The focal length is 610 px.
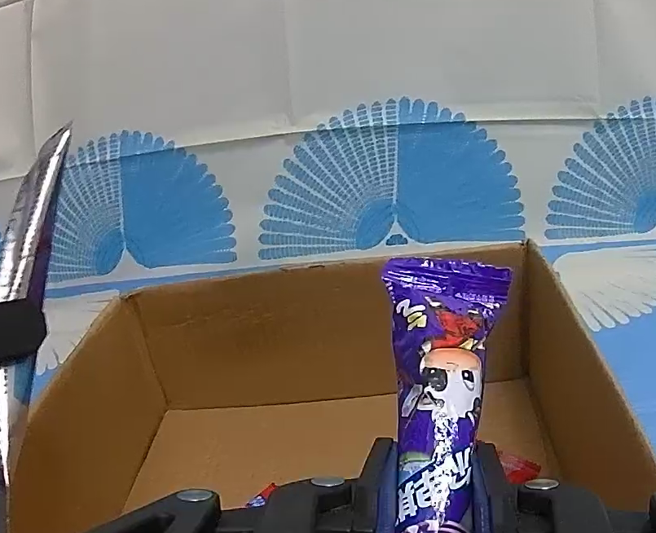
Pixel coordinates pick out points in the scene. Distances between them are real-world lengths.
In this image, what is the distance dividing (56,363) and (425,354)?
0.567 meters

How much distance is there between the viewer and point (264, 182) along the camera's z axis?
0.629m

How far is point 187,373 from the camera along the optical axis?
0.423 m

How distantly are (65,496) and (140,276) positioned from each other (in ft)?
1.286

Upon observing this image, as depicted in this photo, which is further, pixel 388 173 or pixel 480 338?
pixel 388 173

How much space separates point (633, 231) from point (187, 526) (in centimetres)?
62.7

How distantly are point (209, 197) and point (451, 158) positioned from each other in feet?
0.834

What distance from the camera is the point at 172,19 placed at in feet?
1.992

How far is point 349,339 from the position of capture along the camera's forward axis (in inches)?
15.61

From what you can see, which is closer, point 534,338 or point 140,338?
point 534,338

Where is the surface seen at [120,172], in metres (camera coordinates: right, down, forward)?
(-0.232, -0.105, 0.644)

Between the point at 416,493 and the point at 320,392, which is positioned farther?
the point at 320,392

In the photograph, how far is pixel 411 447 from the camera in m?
0.124

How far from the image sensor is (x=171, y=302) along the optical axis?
39.7 cm

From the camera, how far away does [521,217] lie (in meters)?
0.610

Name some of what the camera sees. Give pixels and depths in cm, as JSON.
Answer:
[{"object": "purple snack packet", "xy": [443, 371], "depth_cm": 13.7}]

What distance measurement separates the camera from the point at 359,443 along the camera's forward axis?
373 mm

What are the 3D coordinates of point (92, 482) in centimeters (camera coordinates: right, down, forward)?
(-14.3, 12.2, 32.5)
